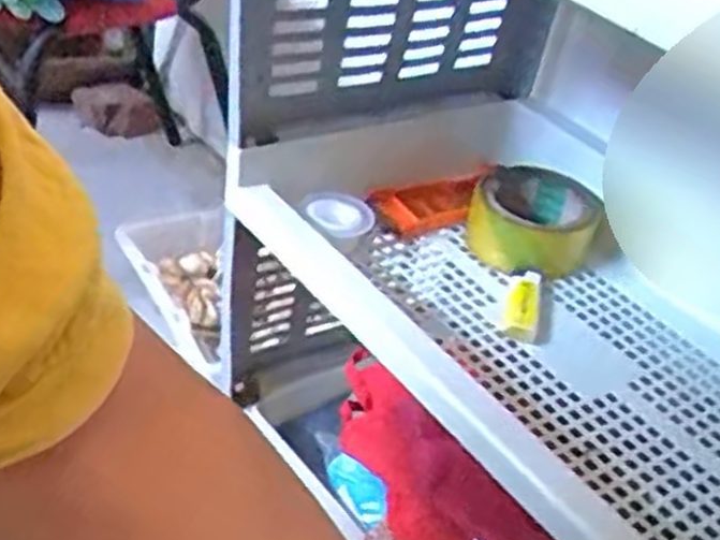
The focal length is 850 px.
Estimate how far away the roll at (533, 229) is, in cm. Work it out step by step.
Endpoints: (466, 222), (601, 222)
True size ≈ 10.7 cm
Apparent size = 601 - 466 = 135 px
Depth = focal length × true size / apparent size = 850 × 10.7 / 135 = 67.4 cm
